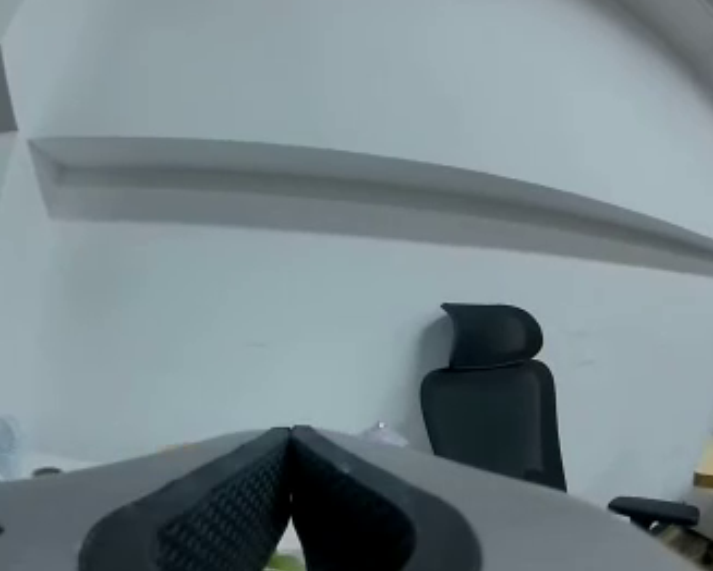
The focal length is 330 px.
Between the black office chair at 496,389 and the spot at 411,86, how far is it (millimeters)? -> 813
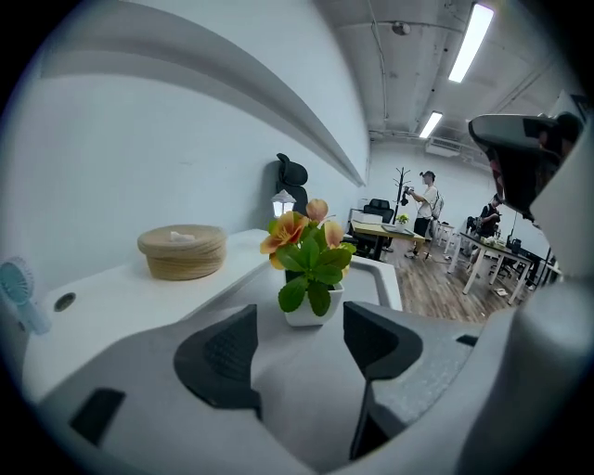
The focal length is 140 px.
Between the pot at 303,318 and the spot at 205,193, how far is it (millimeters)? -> 570
